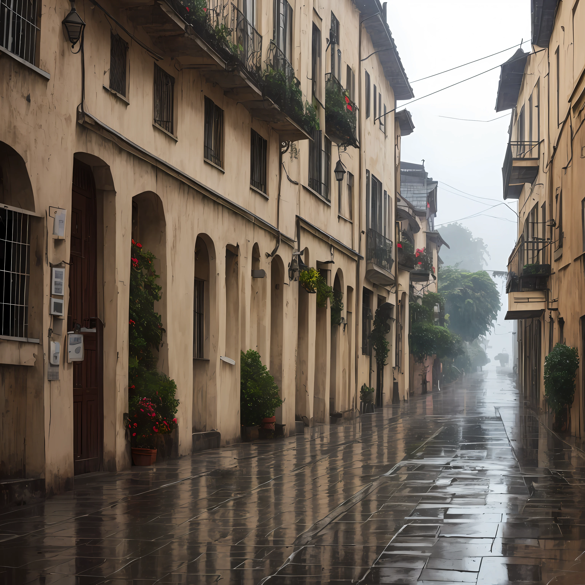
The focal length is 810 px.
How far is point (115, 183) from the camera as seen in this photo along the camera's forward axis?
1162cm

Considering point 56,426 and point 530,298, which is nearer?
point 56,426

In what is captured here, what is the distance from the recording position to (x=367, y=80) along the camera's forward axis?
2927 cm

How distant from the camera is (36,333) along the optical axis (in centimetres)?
945

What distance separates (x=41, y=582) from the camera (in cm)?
570

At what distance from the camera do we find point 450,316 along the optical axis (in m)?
71.5

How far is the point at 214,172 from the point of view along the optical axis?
15281 mm

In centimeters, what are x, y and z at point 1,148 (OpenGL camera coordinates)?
(-329, 162, -910)

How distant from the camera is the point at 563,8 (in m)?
20.5

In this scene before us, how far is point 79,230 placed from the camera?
11344 millimetres

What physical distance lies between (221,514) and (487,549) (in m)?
2.96

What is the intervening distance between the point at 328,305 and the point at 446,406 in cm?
1070

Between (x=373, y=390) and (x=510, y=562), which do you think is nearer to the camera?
(x=510, y=562)

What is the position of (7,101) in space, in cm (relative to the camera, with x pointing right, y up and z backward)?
(-316, 212, -892)

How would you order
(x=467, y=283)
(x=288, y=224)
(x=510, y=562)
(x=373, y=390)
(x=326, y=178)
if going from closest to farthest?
(x=510, y=562)
(x=288, y=224)
(x=326, y=178)
(x=373, y=390)
(x=467, y=283)

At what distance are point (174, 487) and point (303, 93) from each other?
41.5ft

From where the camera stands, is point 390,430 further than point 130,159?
Yes

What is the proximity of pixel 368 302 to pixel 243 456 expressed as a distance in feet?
56.9

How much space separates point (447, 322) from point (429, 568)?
57.9 metres

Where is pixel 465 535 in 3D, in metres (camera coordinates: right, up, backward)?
(1.54, -2.16, -7.17)

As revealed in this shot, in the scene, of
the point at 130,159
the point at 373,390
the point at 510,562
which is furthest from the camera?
the point at 373,390

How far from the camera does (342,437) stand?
1808 centimetres

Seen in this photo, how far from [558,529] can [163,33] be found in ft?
30.5
